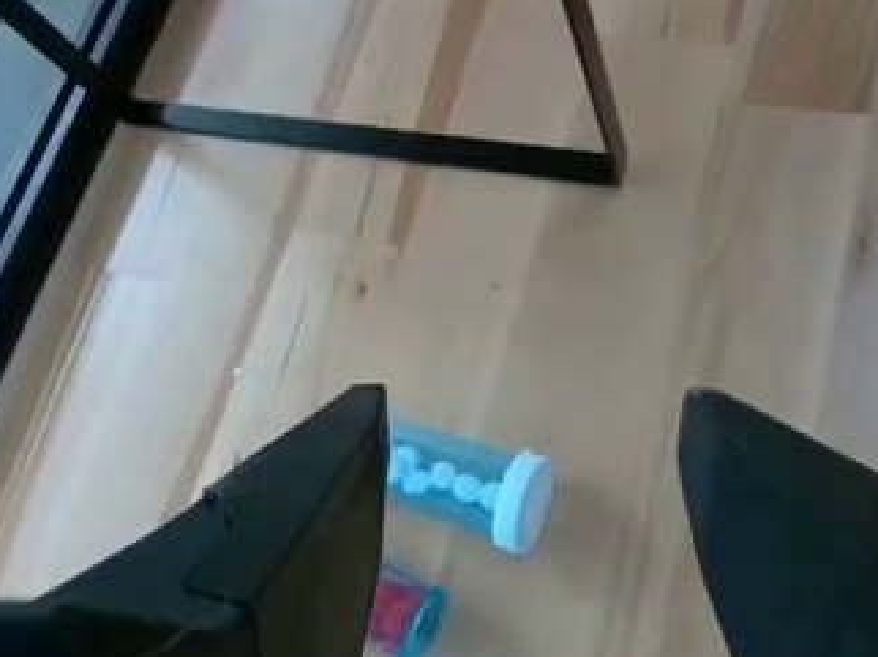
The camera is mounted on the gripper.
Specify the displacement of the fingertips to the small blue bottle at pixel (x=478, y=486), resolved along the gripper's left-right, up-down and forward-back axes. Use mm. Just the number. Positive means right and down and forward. -8, 74, 101
